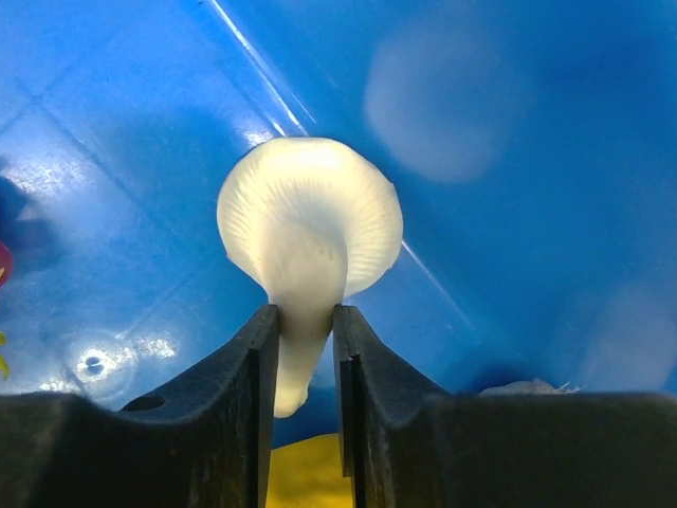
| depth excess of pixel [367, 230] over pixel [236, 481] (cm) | 8.4 |
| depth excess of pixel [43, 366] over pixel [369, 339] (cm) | 5.0 |
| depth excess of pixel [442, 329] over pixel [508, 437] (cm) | 16.4 |
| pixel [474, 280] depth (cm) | 17.8 |
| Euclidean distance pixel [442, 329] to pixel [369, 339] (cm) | 9.5 |
